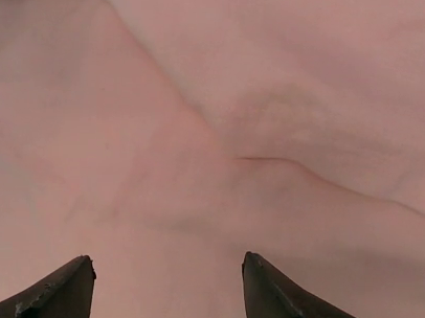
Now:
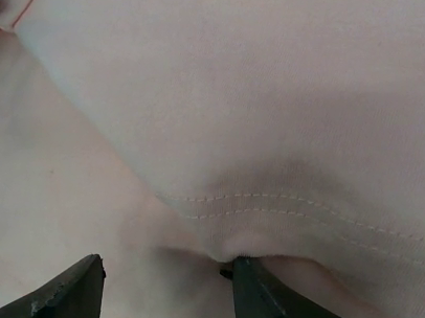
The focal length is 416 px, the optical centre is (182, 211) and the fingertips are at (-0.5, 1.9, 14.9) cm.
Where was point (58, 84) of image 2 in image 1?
[124, 19]
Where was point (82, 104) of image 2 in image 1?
[143, 35]
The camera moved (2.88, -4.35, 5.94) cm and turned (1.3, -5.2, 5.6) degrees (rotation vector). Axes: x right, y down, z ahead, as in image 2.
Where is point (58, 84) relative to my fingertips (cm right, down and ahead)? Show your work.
Match in image 1: (124, 19)
Lens distortion: small
Without the rotation = (124, 19) rotated by (-1.3, 5.2, -5.6) degrees = (145, 37)
Disparity in x = 145 - 58 = 87 px
Pixels from centre = 145 - 182 = -37 px
Depth = (focal length · move right - pixels from centre · move ahead) / disparity = (416 · 2.88 - (-37) · 5.94) / 87 = (1198.08 - (-219.78)) / 87 = 1417.86 / 87 = 16.3 cm
Right of the camera = (x - centre x) · depth / focal length = (58 - 182) · 16.3 / 416 = -4.9 cm
Down from the camera = (y - centre y) · depth / focal length = (84 - 211) · 16.3 / 416 = -5.0 cm
From the fingertips = (right, down, depth) - fingertips = (-4.9, -5.0, 16.3) - (-0.5, 1.9, 14.9) = (-4.4, -6.9, 1.4) cm
Would the fingertips close on that exact spot? no
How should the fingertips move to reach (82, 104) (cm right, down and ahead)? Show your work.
Match in image 1: (143, 35)
Lens distortion: small
Without the rotation = (143, 35) rotated by (-1.3, 5.2, -5.6) degrees = (165, 50)
Disparity in x = 165 - 82 = 83 px
Pixels from centre = 165 - 182 = -17 px
Depth = (focal length · move right - pixels from centre · move ahead) / disparity = (416 · 2.88 - (-17) · 5.94) / 83 = (1198.08 - (-100.98)) / 83 = 1299.06 / 83 = 15.7 cm
Right of the camera = (x - centre x) · depth / focal length = (82 - 182) · 15.7 / 416 = -3.8 cm
Down from the camera = (y - centre y) · depth / focal length = (104 - 211) · 15.7 / 416 = -4.0 cm
From the fingertips = (right, down, depth) - fingertips = (-3.8, -4.0, 15.7) - (-0.5, 1.9, 14.9) = (-3.3, -5.9, 0.8) cm
Would the fingertips close on that exact spot? no
